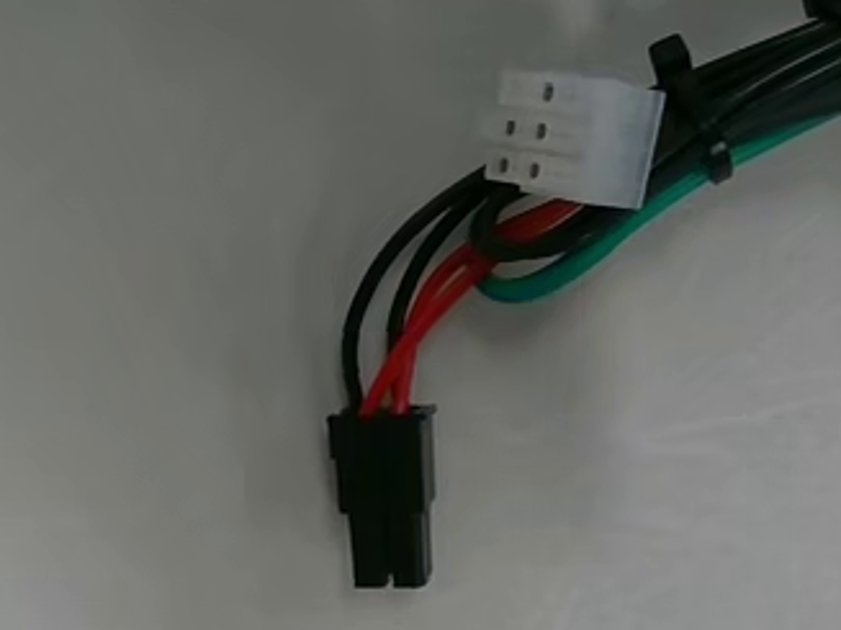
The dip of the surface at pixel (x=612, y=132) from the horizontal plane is 39°.
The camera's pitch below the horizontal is 84°.
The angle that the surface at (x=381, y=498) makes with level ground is 6°.
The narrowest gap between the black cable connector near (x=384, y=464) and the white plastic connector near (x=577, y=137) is 34 millimeters.
